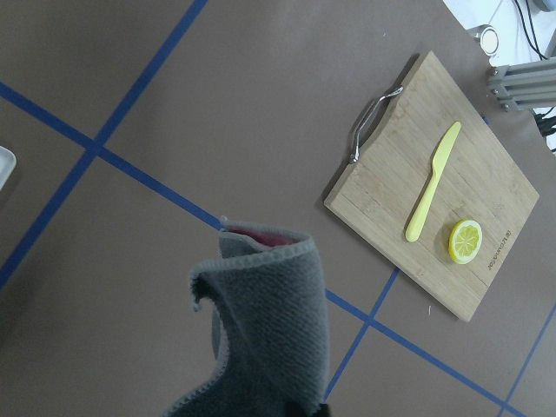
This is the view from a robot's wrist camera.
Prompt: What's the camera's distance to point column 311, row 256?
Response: Around 0.138 m

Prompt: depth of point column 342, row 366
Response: Around 0.537 m

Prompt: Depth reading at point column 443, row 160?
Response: Around 0.537 m

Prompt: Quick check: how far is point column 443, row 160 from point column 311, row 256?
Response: Around 0.457 m

